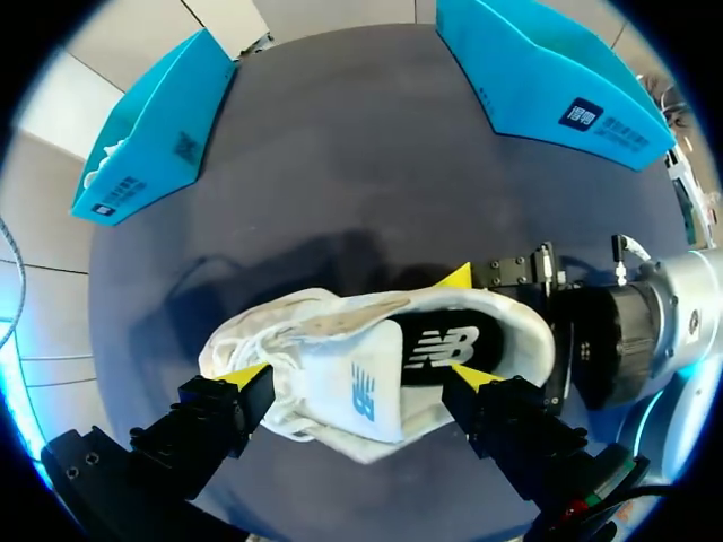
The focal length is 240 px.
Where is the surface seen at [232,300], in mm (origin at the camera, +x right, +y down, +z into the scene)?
(-145, 28, 244)

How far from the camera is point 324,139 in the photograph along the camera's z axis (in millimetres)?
245

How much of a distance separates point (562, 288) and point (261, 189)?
31.1cm

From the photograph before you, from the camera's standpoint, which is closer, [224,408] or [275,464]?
[224,408]

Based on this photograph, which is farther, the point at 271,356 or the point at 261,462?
the point at 261,462

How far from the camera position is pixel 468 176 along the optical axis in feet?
0.710

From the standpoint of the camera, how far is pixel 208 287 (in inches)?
9.91

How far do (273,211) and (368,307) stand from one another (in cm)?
17.6

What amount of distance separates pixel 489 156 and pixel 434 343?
0.690ft

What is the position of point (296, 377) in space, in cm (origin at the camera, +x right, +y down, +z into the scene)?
(-3.6, 5.8, 12.6)

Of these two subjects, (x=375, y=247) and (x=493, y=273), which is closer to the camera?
(x=493, y=273)

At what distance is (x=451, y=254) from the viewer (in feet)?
0.697

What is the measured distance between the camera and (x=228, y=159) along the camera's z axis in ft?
0.875

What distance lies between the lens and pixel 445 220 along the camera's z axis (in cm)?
21.6

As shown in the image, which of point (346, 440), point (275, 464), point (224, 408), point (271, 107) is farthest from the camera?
point (271, 107)

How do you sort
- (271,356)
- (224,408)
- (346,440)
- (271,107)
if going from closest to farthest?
(224,408)
(346,440)
(271,356)
(271,107)

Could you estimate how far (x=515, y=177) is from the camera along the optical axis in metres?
0.208

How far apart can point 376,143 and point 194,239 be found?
0.851ft

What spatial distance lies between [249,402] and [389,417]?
5.8 centimetres

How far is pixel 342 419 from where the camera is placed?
4.21 inches

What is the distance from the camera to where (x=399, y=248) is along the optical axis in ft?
0.724

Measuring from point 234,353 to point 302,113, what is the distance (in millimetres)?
291

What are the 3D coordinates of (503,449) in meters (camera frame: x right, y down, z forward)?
(0.045, 0.054, 0.050)
